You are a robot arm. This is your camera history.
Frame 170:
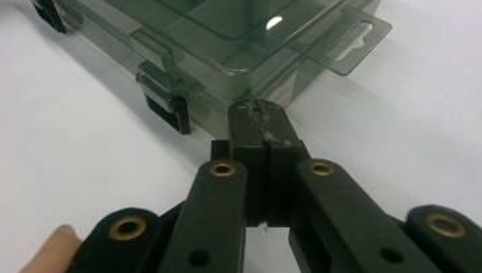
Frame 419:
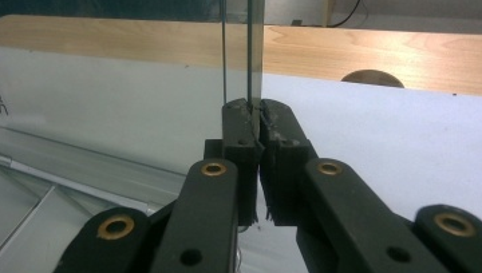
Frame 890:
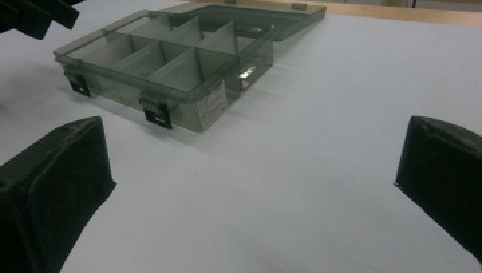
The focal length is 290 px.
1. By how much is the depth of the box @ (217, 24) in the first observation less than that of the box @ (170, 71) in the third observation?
12.6 cm
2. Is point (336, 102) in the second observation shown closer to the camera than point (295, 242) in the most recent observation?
no
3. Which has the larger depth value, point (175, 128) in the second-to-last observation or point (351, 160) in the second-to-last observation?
point (351, 160) in the second-to-last observation
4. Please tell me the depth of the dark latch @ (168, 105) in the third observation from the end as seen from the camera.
approximately 12.2 cm
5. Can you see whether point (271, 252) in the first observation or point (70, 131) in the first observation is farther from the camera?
point (70, 131) in the first observation
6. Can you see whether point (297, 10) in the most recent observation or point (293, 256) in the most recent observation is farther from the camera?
point (297, 10) in the most recent observation
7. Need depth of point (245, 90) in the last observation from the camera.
approximately 27.8 cm
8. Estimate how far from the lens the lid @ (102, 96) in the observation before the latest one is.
approximately 14.2 cm
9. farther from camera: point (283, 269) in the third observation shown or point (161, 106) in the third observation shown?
point (161, 106) in the third observation shown
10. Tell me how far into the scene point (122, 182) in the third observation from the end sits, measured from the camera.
approximately 12.9 cm
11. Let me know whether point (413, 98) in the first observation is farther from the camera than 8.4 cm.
yes
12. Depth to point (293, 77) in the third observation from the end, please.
approximately 13.0 cm
